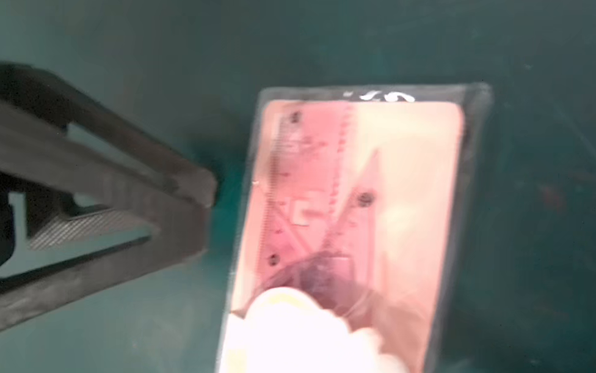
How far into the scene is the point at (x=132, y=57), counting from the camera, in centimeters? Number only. 23.1
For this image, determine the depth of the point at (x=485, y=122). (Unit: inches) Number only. 5.2
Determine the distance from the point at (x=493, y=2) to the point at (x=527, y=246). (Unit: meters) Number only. 0.074
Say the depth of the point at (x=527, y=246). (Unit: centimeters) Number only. 12.0
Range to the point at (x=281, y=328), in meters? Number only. 0.146
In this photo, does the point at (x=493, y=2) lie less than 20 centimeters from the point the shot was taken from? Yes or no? yes
